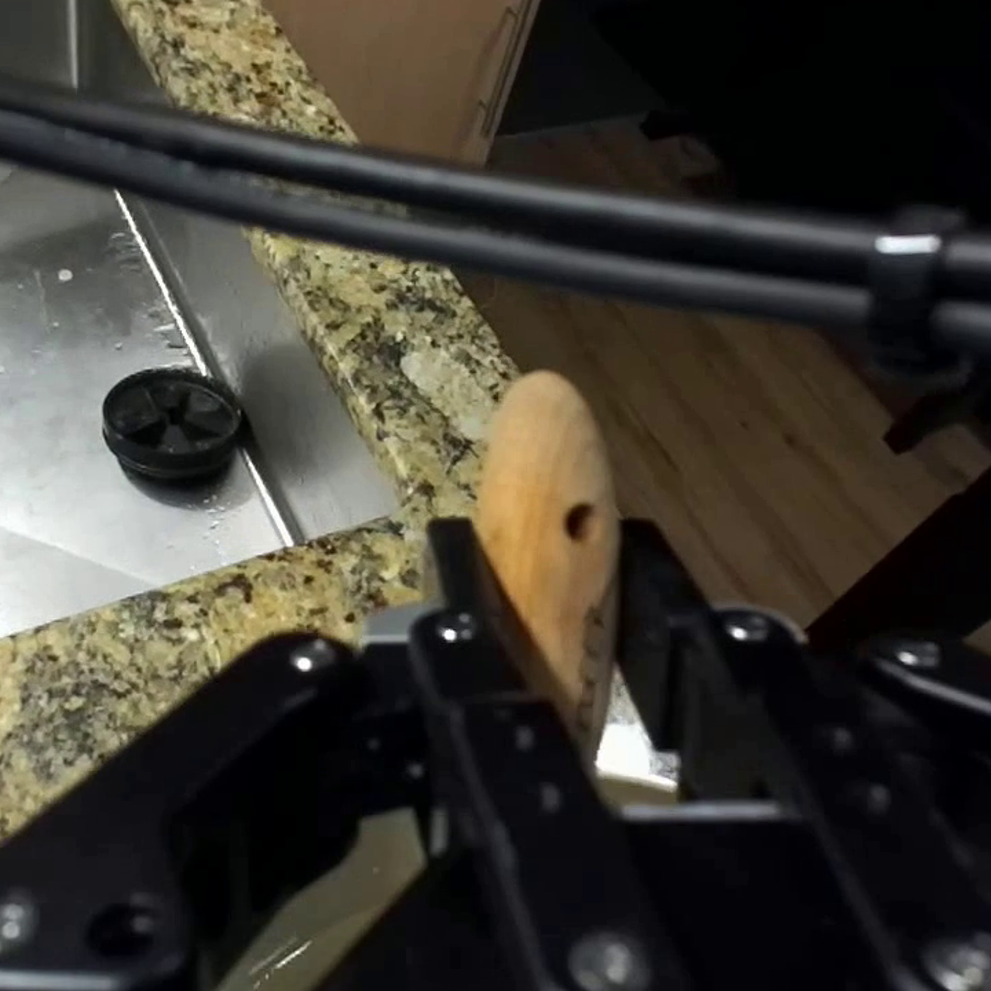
**If this were one lens of a stereo pair, which would show the smaller disparity between left and right images: the handle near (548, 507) or the black drain stopper?**
the black drain stopper

**To slide the black drain stopper away from the handle, which way should I push it, left or right, from the camera's view?**
left

**Would `dist(the black drain stopper) < dist(the handle)` evaluate to true, with dist measured from the camera?**
no

**To approach the black drain stopper from the side away from the handle, do I come in from the right or left, in the camera view?**
left

